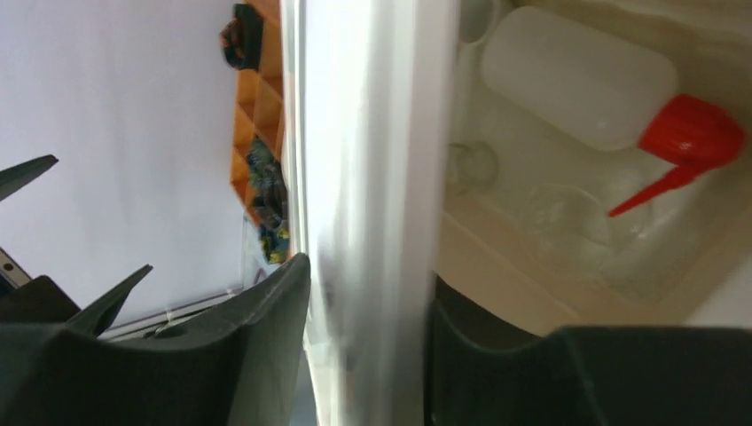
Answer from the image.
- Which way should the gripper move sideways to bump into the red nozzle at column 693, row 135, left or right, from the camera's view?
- Right.
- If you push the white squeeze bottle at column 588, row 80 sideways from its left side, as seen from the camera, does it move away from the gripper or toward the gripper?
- Away from the gripper.
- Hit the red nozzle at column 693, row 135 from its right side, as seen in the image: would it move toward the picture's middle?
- Yes.
